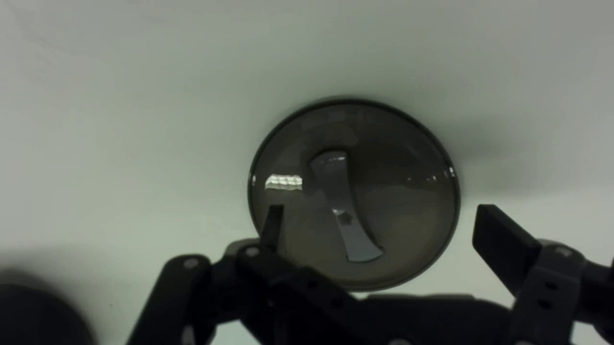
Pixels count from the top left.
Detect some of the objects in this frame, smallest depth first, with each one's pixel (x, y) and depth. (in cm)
- black round object: [369, 196]; 18.6 cm
- black round object: [29, 316]; 23.6 cm

